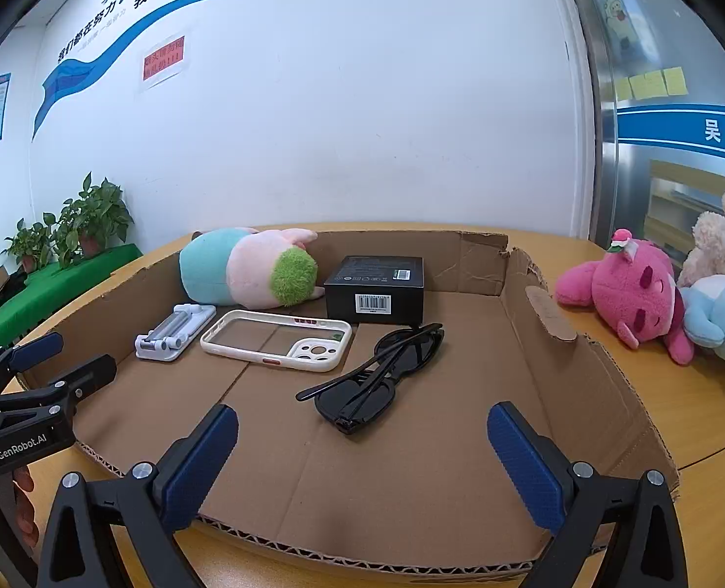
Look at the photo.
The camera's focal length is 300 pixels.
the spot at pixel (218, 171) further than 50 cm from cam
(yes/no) yes
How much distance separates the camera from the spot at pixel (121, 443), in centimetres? 15.7 cm
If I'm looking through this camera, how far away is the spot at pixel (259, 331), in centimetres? 30.6 cm
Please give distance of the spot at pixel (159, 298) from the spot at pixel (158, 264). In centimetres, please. 4.3 cm
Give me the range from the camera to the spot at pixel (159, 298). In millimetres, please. 322 mm
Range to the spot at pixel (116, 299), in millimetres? 255 mm
